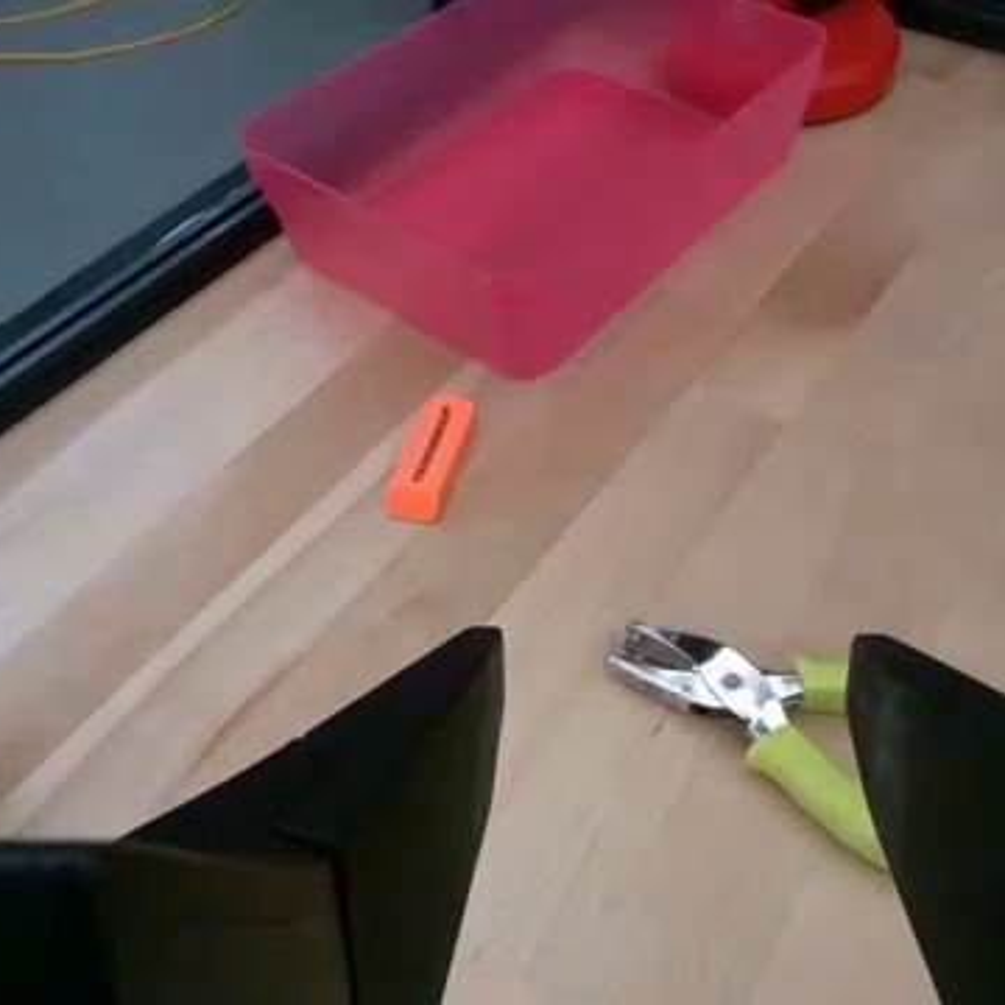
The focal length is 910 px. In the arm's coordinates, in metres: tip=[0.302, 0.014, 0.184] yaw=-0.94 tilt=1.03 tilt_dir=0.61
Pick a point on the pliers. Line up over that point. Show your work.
Pliers: pixel (676, 665)
Going straight down, the gripper lands at: (612, 999)
Error right in the image ~ 0.024 m
Error up in the image ~ 0.100 m
Image right, in the arm's axes = (cos(yaw), sin(yaw)) = (cos(-0.94), sin(-0.94)) = (0.590, -0.808)
Image up, in the arm's axes = (-sin(yaw), cos(yaw)) = (0.808, 0.590)
Move = error right * image right + error up * image up = 0.024 * (0.590, -0.808) + 0.100 * (0.808, 0.590) = (0.095, 0.040) m
New position = tip + move = (0.302, 0.014) + (0.095, 0.040) = (0.397, 0.054) m
Length of the move = sqrt(0.095**2 + 0.040**2) = 0.103 m
Lined up before moving (within 0.02 m)? 0.103 >= 0.02, so no
